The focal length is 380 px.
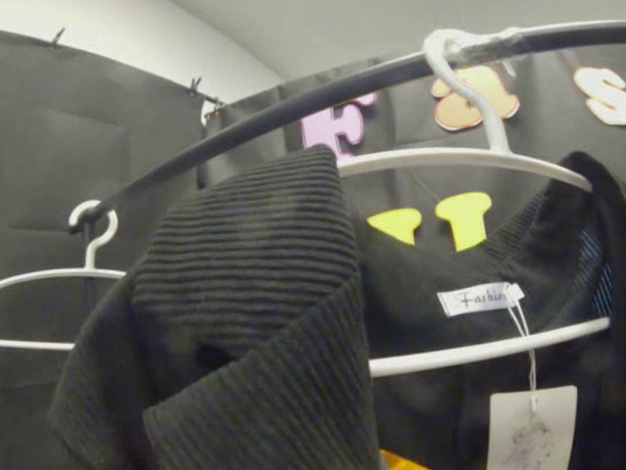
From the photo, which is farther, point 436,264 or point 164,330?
point 436,264

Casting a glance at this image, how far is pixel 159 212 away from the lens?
105.7 centimetres

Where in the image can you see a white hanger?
(479, 160)

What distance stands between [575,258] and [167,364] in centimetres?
20.5

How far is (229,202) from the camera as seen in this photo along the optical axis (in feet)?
0.377

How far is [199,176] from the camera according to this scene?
1259 millimetres

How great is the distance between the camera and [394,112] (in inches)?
39.89

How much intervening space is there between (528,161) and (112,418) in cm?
22.4

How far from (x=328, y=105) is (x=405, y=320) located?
167 millimetres

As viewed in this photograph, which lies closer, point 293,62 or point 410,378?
point 410,378

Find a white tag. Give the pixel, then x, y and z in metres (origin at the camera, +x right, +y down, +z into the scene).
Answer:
[532, 444], at (0.121, 0.123, 0.144)

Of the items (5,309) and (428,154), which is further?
(5,309)

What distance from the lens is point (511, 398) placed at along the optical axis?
0.511ft

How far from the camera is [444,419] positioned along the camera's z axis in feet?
0.520

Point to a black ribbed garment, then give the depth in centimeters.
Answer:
(257, 314), 8.9 centimeters

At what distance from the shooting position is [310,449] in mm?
77

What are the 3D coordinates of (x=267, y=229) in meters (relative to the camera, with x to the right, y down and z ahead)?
(-0.013, -0.002, 0.102)

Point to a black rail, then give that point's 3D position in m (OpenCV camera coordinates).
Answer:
(280,121), at (-0.023, -0.093, 0.256)

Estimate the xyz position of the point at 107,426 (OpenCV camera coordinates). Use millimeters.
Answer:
(-66, 68, 92)

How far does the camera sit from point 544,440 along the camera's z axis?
0.465ft

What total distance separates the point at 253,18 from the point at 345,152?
1.631 meters
